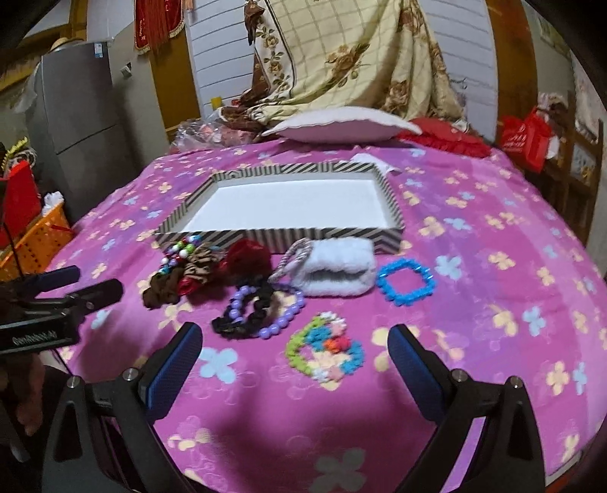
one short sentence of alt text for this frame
A gripper faces colorful bracelets and hair ties laid out in front of an open striped box.

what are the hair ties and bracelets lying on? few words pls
purple floral bedsheet

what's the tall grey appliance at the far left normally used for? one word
refrigeration

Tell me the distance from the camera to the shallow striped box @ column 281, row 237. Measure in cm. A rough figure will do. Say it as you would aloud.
twenty-five centimetres

